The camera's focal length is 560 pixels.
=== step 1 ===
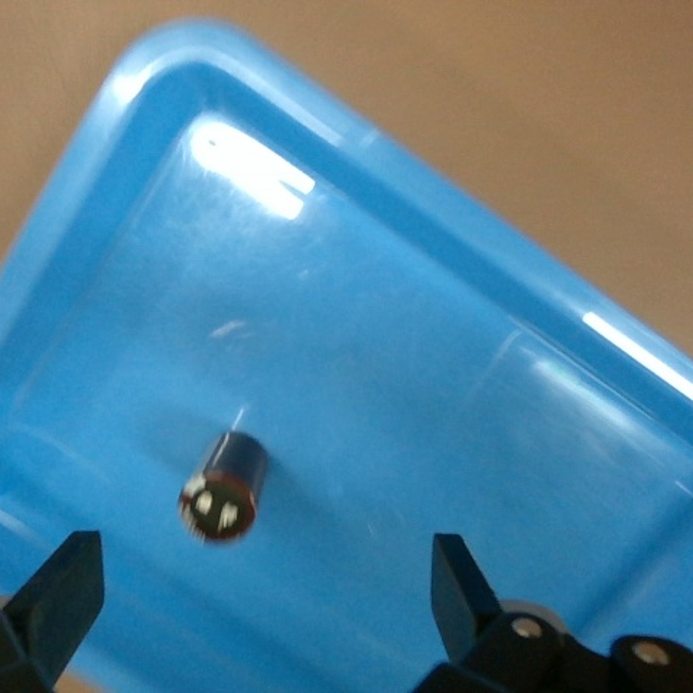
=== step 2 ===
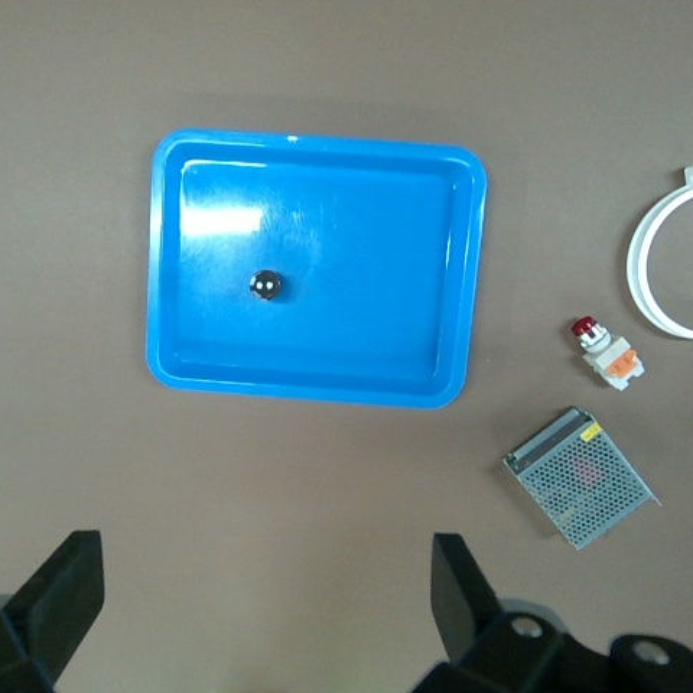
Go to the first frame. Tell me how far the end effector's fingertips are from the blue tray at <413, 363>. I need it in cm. 11.5 cm.
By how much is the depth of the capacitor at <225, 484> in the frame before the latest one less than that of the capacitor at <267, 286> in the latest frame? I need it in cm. 34.0 cm.
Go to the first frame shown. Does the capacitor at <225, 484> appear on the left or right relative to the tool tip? Left.
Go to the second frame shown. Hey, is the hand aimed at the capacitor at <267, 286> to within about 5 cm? Nope.
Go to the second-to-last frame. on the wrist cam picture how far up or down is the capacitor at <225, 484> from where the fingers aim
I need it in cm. 0.9 cm up.
